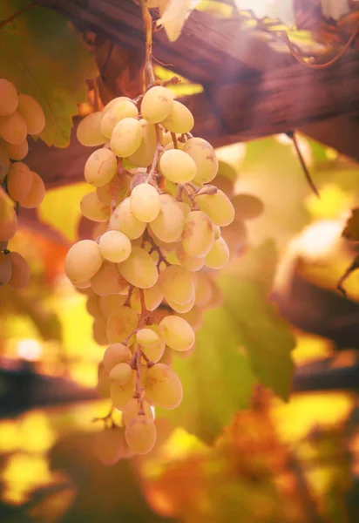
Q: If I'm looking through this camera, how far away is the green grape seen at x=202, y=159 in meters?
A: 0.393 m.
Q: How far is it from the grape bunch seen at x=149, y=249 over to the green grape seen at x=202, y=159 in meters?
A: 0.059 m.
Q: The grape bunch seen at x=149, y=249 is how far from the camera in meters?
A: 0.417 m.
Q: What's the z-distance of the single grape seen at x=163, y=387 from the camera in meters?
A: 0.401 m.
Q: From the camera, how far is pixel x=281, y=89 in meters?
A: 0.525 m.
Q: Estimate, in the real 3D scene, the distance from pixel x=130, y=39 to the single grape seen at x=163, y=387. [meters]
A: 0.227 m.
